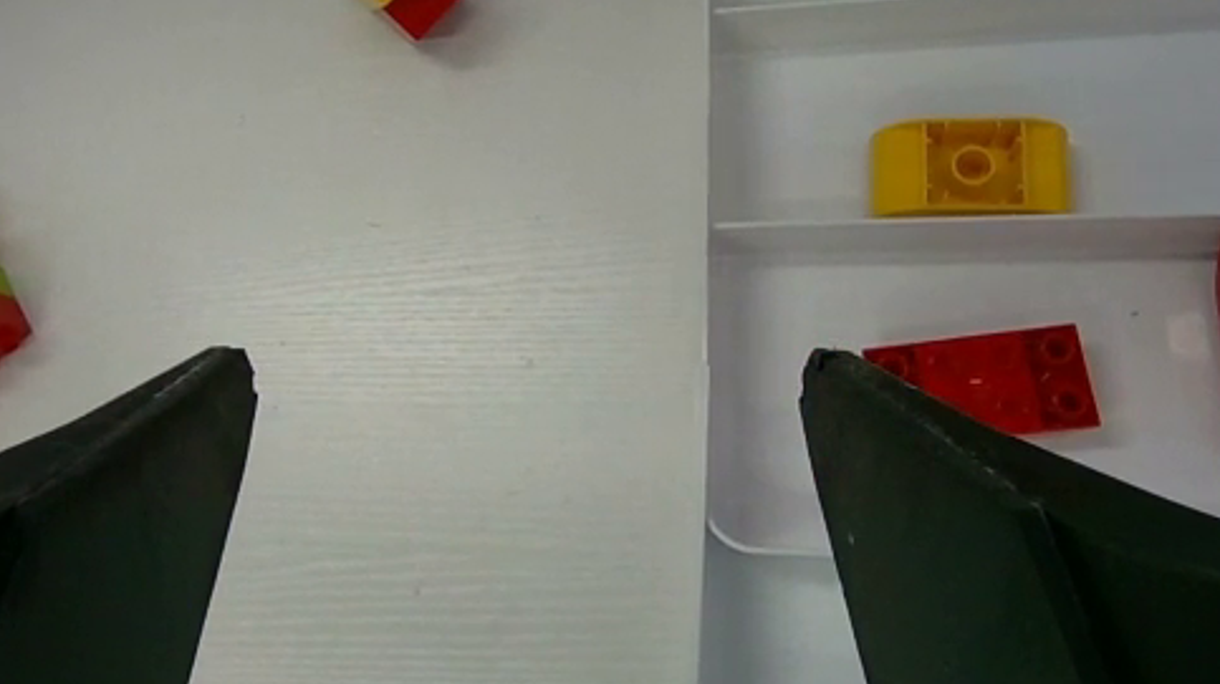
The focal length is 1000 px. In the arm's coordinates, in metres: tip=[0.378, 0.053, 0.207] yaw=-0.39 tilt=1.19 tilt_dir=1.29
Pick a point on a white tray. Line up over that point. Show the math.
White tray: at (1183, 59)
Where the gripper would land: (688, 474)
Offset right in the image ≈ 0.174 m
Offset up in the image ≈ 0.132 m
Image right, in the arm's axes = (cos(yaw), sin(yaw)) = (cos(-0.39), sin(-0.39)) = (0.925, -0.380)
Image up, in the arm's axes = (-sin(yaw), cos(yaw)) = (0.380, 0.925)
Move = offset right · image right + offset up · image up = 0.174 · (0.925, -0.380) + 0.132 · (0.380, 0.925) = (0.211, 0.056) m
New position = tip + move = (0.378, 0.053) + (0.211, 0.056) = (0.589, 0.109) m
Length of the move = √(0.211² + 0.056²) = 0.218 m
Already lined up (within 0.02 m)? 0.218 ≥ 0.02, so no
